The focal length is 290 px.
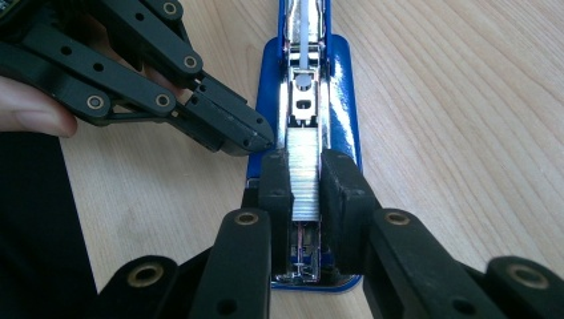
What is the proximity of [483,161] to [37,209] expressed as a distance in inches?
9.48

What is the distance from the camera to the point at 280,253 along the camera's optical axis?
0.254ft

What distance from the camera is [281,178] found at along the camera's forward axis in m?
0.083

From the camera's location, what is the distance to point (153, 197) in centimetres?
15.6

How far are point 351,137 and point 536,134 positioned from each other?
0.309 ft

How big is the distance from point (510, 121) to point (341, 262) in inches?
5.21

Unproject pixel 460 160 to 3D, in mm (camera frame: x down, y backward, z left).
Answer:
(0, -145, -90)

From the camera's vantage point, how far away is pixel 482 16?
168mm

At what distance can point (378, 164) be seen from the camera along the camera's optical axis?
0.149 metres

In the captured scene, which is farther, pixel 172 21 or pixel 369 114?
pixel 369 114

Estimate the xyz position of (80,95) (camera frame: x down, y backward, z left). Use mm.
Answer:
(-22, -97, 68)

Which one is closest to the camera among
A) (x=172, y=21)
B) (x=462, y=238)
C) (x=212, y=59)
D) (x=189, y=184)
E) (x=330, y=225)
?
(x=330, y=225)

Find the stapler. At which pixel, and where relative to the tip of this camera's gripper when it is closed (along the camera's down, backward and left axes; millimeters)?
[342, 85], offset (-45, -37, -23)

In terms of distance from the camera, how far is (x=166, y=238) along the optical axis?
14.9 centimetres

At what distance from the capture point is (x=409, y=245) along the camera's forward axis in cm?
6.0

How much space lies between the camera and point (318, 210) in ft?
0.318

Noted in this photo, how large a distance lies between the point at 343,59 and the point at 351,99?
0.024m
